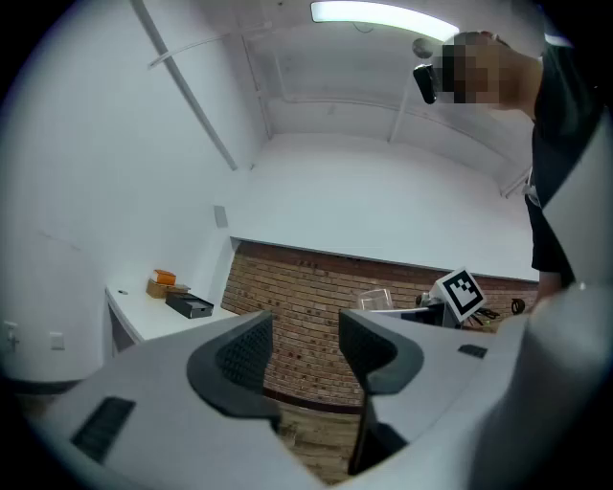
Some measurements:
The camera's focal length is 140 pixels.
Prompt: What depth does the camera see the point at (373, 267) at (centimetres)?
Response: 125.1

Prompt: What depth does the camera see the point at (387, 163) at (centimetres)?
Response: 146.3

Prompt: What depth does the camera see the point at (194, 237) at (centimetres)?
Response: 108.4

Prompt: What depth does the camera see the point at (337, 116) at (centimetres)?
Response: 147.7

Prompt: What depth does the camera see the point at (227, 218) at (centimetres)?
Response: 128.9

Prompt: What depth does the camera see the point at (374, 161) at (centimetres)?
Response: 148.7

